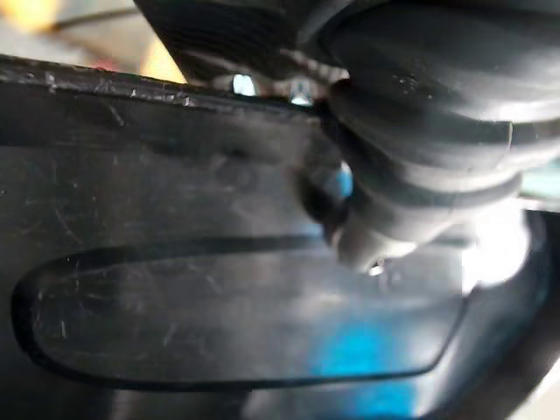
Give an estimate of the distance between the surface at (307, 122) and the surface at (22, 114).

79mm

How far is the surface at (397, 48) to the surface at (141, 129)?

70mm

What depth does the camera see the surface at (307, 122) at?

87mm

Taking 150mm as the threshold, is the surface at (133, 103) beyond it from the camera? Write 1 for yes and 0 for no.

0

How far off is the surface at (141, 129) from whoever took this picture?

78mm

